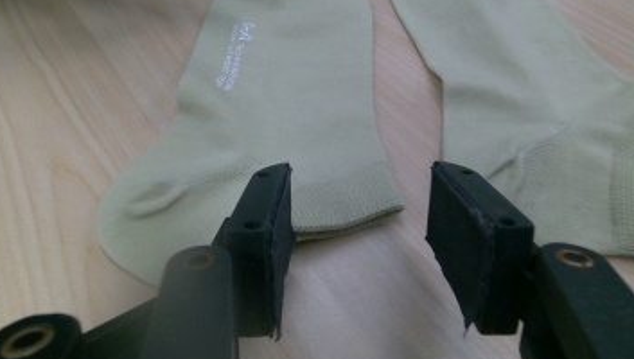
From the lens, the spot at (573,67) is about 16.7 centimeters away.
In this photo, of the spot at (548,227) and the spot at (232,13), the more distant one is the spot at (232,13).
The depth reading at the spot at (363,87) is 16.3 centimeters.
